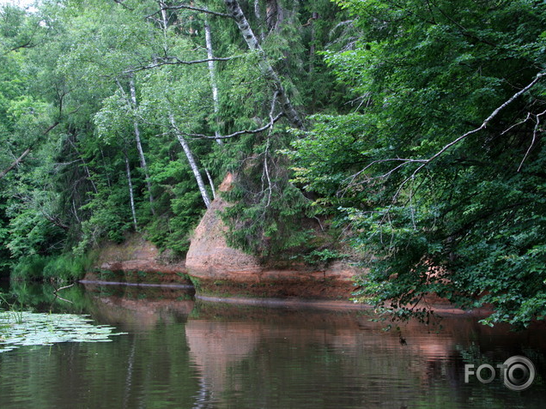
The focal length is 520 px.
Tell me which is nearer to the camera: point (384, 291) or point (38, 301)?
point (384, 291)

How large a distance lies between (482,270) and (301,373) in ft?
9.32

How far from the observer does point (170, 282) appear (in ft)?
80.4

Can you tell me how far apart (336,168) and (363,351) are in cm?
297

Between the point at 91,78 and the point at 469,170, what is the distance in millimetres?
12732

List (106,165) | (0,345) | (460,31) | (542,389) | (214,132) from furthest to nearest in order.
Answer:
(106,165) > (214,132) > (0,345) > (460,31) > (542,389)

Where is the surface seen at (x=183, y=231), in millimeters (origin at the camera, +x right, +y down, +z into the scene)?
(-4059, 1244, 23567)

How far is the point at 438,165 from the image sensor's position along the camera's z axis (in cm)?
755

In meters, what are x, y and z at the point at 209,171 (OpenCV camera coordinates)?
(-2.96, -1.55, 24.13)

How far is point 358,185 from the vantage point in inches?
333

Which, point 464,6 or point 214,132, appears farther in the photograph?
point 214,132

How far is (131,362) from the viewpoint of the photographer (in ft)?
24.3

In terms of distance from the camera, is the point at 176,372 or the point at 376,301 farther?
the point at 376,301

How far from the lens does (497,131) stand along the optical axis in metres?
7.64

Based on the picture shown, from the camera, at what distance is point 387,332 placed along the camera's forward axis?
34.0 ft

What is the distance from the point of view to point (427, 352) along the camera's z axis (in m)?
8.21

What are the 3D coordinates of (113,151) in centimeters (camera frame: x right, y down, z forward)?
(-906, -303, 2969)

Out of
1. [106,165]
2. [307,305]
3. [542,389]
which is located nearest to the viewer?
[542,389]

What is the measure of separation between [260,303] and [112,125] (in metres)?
7.40

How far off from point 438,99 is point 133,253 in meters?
21.1

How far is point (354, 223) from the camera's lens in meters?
7.59

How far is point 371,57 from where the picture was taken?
784 cm

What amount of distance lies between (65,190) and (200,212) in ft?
32.2
